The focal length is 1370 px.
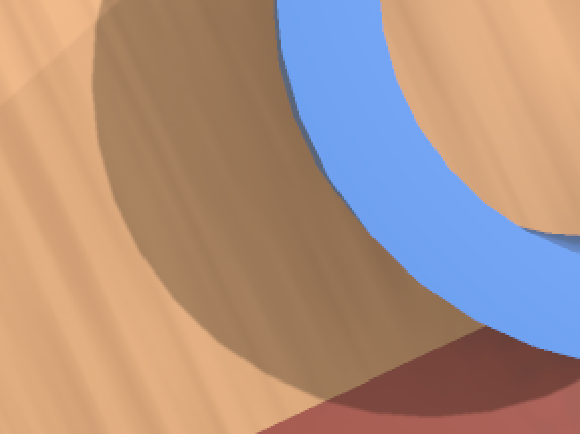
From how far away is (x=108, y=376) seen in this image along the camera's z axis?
0.228m

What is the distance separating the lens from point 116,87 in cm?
22.5

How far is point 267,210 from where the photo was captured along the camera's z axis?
227 mm

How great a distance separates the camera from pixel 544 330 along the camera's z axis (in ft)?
0.591
